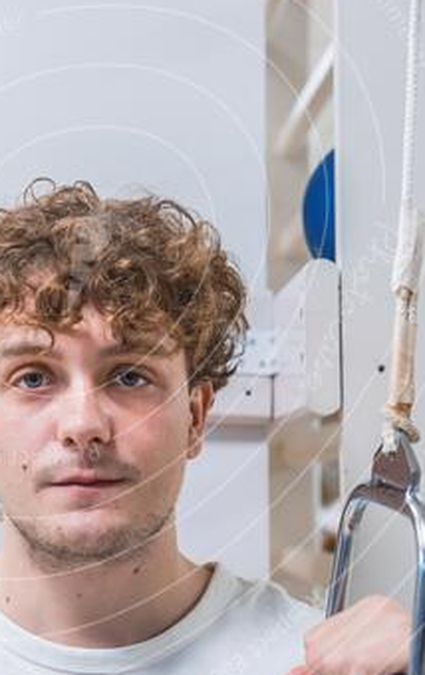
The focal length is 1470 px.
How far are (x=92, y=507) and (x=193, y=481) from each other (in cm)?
17

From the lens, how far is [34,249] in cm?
76

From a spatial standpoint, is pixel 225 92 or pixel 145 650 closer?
pixel 145 650

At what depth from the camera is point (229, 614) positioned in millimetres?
762

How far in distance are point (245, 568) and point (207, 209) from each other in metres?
0.22

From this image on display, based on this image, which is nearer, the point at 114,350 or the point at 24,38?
the point at 114,350

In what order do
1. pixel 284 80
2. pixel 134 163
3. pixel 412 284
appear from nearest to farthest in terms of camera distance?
pixel 412 284 < pixel 134 163 < pixel 284 80

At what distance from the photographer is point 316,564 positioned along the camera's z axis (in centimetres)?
107

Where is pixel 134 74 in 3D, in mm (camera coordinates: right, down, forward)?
(-47, -157, 873)

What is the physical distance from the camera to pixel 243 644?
2.48 feet

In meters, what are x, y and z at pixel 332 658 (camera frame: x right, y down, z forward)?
(0.05, 0.14, 0.63)

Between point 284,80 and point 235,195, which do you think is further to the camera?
point 284,80

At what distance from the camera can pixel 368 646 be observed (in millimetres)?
629

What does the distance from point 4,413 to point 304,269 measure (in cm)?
18

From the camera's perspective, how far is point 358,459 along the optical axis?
774 mm

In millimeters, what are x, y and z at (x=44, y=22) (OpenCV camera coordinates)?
(-101, -189, 873)

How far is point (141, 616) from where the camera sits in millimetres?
748

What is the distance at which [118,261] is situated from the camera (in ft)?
2.47

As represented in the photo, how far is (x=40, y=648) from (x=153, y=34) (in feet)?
1.21

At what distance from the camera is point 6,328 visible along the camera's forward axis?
0.74 meters

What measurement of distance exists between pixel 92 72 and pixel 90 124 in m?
0.03

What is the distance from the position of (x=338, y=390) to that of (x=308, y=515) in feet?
0.82

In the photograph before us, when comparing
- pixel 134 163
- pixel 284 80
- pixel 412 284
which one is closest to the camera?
pixel 412 284
